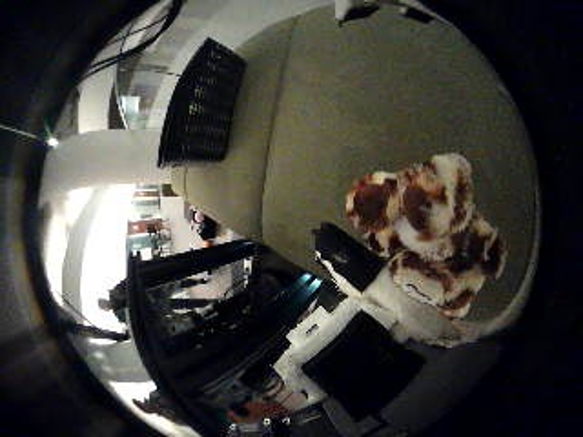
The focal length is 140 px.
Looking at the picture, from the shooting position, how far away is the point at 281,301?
0.222 metres

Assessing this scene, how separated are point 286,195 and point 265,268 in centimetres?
31.6

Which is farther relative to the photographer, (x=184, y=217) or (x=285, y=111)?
(x=184, y=217)

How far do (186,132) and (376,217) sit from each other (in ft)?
1.096

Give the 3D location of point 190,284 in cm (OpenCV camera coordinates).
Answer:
(-140.8, 99.3, 153.4)

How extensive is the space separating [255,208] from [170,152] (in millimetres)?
209

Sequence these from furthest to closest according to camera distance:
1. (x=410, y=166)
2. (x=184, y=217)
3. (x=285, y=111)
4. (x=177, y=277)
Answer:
(x=184, y=217) → (x=177, y=277) → (x=285, y=111) → (x=410, y=166)

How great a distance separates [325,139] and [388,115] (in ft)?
0.296

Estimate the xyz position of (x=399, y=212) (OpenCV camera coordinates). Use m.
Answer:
(0.073, -0.002, 0.077)

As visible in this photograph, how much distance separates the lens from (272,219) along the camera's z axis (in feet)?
0.819

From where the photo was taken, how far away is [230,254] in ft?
1.203

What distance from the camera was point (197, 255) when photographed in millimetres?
296

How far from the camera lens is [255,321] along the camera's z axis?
0.553 ft

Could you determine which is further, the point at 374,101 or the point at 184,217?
the point at 184,217

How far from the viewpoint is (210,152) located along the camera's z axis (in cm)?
26.8

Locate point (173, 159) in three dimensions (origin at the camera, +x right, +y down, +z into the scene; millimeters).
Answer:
(-234, -112, 212)

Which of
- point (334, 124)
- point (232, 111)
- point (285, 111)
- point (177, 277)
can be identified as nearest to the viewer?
point (334, 124)

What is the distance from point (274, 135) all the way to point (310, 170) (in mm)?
101

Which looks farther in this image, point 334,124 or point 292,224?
point 292,224

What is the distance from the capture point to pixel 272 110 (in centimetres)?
21.8

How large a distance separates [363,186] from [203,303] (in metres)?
2.243

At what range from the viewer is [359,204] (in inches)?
3.67

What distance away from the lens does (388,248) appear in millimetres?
113
